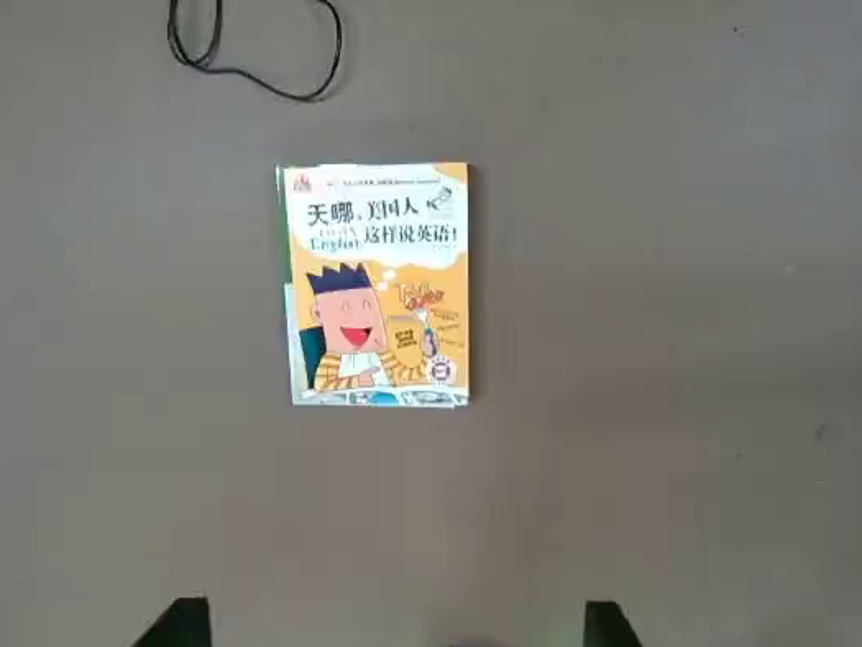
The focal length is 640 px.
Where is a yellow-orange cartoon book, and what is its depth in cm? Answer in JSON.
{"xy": [375, 234], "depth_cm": 61.4}
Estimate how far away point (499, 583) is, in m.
0.745
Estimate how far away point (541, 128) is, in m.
0.600
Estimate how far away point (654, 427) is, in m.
0.675
